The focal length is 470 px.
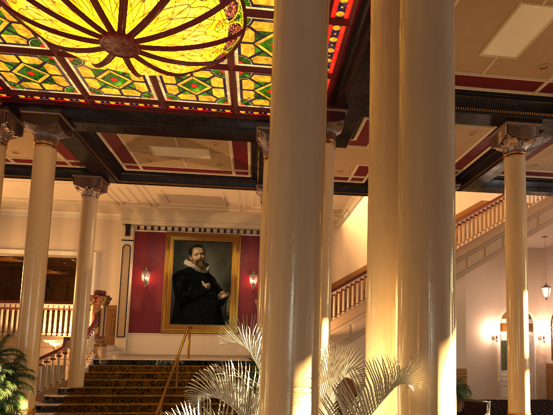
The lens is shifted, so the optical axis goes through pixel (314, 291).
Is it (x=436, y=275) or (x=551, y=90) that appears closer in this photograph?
(x=436, y=275)

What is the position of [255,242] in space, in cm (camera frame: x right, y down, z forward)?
(-205, -169, 1647)

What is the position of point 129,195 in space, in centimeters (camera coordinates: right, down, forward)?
(-556, -286, 1411)

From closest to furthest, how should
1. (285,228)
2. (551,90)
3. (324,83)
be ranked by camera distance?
(285,228)
(324,83)
(551,90)

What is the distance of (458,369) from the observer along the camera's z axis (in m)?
13.3

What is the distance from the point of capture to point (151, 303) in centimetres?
1583

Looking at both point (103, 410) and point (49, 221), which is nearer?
point (49, 221)

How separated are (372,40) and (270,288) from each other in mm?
2488

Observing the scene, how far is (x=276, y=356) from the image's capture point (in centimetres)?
261

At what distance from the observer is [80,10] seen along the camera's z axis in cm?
517

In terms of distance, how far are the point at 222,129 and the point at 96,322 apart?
6264 mm

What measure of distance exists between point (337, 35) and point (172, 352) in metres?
11.9

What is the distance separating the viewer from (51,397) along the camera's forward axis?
10.3m

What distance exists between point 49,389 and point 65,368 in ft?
1.78

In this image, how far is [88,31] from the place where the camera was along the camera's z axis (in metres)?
5.45

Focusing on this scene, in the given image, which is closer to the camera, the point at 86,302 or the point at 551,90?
the point at 551,90

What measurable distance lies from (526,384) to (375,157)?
5.71 meters

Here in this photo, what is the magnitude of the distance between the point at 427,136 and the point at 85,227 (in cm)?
1022

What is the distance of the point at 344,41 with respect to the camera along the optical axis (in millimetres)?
6416

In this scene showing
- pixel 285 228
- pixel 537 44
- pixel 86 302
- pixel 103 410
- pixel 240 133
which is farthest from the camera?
pixel 86 302

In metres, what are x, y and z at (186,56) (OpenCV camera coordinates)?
(-1.70, -3.06, 6.12)

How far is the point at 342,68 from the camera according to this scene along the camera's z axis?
23.3 ft

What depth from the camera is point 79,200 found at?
14685 millimetres
